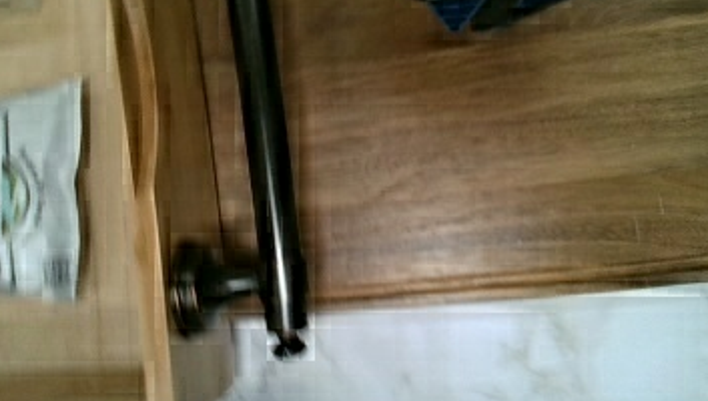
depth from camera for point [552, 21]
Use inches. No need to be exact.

approx. 14 inches

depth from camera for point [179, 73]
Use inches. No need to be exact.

approx. 13 inches

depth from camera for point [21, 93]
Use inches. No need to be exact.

approx. 15 inches

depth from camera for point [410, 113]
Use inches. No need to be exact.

approx. 14 inches

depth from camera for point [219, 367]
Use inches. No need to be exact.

approx. 14 inches

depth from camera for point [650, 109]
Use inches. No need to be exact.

approx. 14 inches

